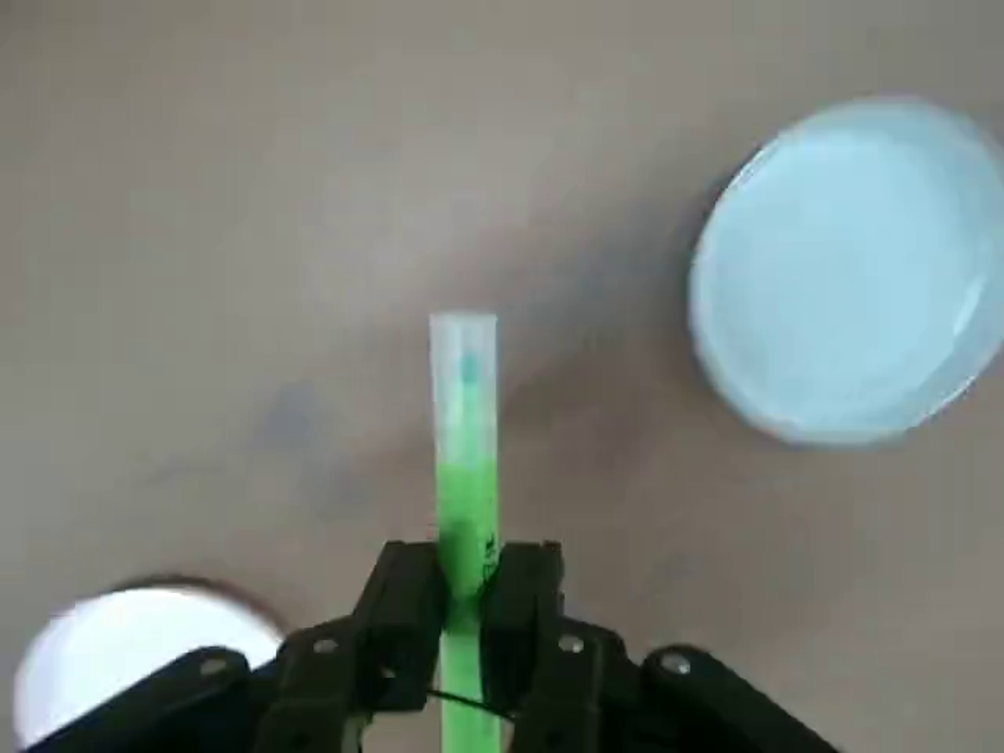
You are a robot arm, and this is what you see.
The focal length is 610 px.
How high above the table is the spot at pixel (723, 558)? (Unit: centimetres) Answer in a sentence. Its height is 0.0 cm.
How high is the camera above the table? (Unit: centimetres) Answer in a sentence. The camera is at 35.2 cm.
